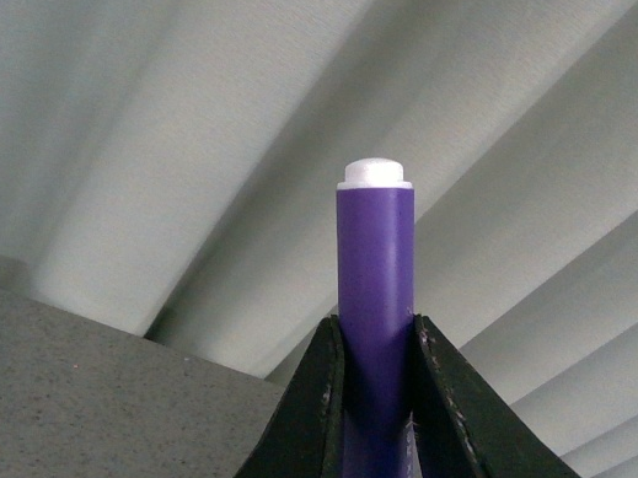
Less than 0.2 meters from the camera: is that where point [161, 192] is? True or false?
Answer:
False
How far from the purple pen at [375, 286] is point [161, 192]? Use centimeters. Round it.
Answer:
27 centimeters
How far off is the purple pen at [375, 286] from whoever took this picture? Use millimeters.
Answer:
89 millimeters
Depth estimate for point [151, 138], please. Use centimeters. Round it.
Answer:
32 centimeters
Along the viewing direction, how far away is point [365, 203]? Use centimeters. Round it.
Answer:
9 centimeters
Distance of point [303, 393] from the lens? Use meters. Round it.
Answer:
0.07 meters
